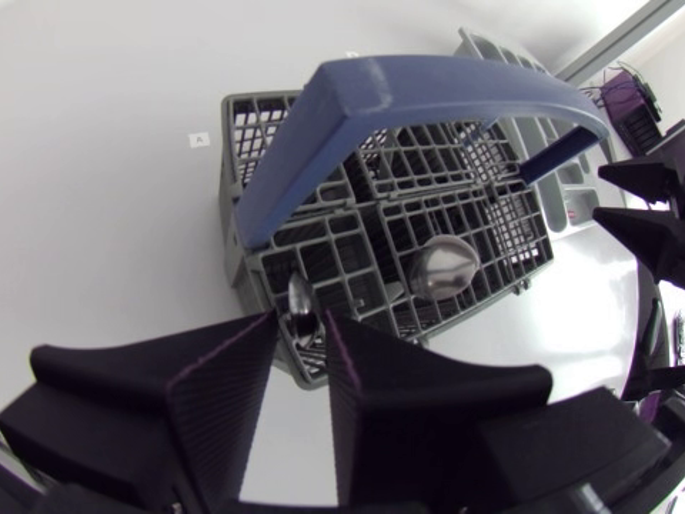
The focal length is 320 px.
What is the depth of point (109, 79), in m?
0.26
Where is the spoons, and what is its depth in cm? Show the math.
Location: (450, 264)
Edge pixels: (444, 234), (444, 299)
Apparent size = 299 - 234 = 65 px
Actual size ≈ 3.1 cm
Distance from the camera = focal length · actual size / apparent size = 320 · 3.1 / 65 = 15.3 cm
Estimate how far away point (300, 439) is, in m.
0.22
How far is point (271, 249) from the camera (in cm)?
13.5
